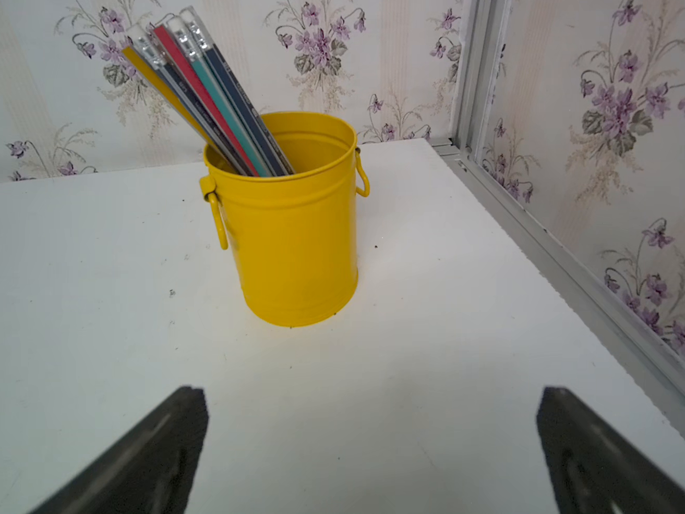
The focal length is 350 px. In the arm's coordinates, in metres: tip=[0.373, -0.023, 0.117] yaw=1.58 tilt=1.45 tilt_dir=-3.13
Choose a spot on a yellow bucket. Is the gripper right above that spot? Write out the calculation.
Yellow bucket: pixel (300, 230)
Spot straight below the gripper: below the image
Offset right in the image ~ -0.046 m
Offset up in the image ~ 0.135 m
Image right, in the arm's axes = (cos(yaw), sin(yaw)) = (cos(1.58), sin(1.58)) = (-0.009, 1.000)
Image up, in the arm's axes = (-sin(yaw), cos(yaw)) = (-1.000, -0.009)
Move = offset right * image right + offset up * image up = -0.046 * (-0.009, 1.000) + 0.135 * (-1.000, -0.009) = (-0.135, -0.047) m
New position = tip + move = (0.373, -0.023) + (-0.135, -0.047) = (0.238, -0.070) m
Length of the move = sqrt((-0.135)**2 + (-0.047)**2) = 0.143 m
Lined up (within 0.02 m)? 0.143 >= 0.02, so no
